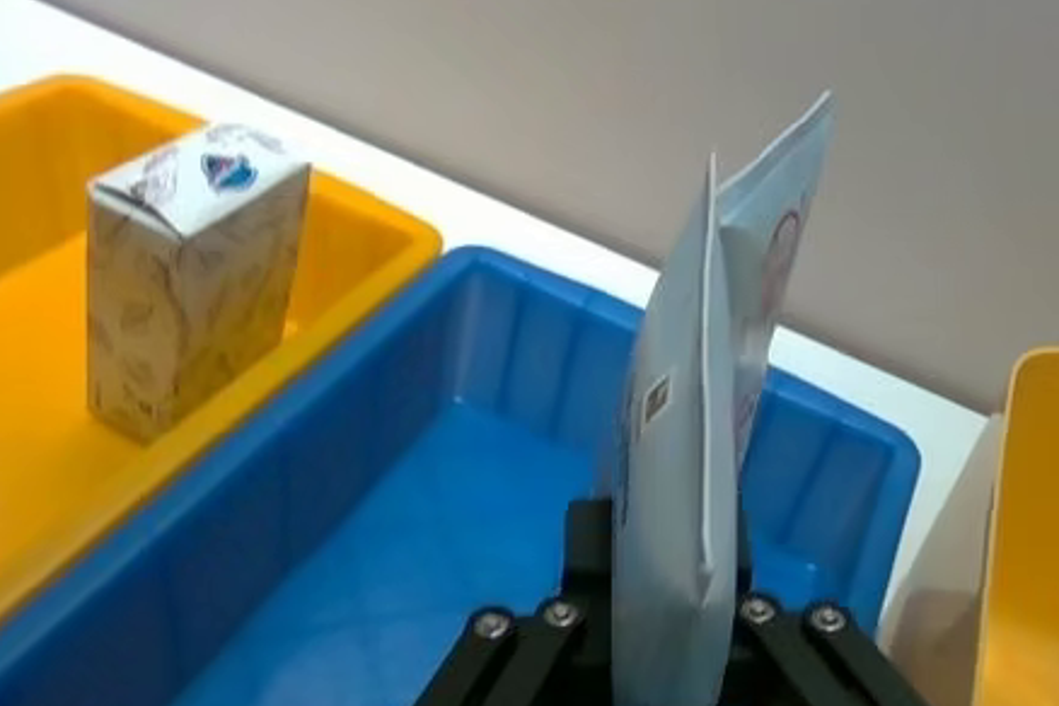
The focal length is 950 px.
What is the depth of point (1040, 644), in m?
0.35
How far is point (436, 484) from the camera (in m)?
0.34
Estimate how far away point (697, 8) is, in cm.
41.2
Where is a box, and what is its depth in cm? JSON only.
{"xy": [197, 223], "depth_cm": 27.1}
